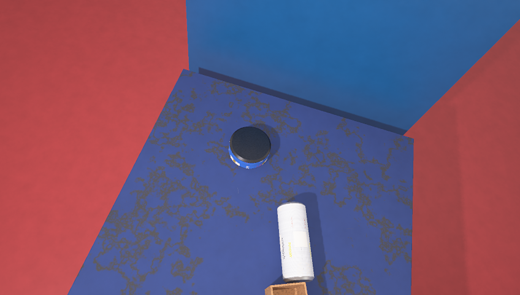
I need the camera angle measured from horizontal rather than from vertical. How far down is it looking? 60°
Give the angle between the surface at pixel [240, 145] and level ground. 0°
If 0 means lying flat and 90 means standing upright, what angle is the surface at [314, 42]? 90°
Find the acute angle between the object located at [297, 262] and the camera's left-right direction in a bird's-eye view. 87°
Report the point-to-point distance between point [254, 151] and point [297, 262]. 22.6 centimeters
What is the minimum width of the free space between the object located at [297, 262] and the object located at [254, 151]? 9.6 centimeters
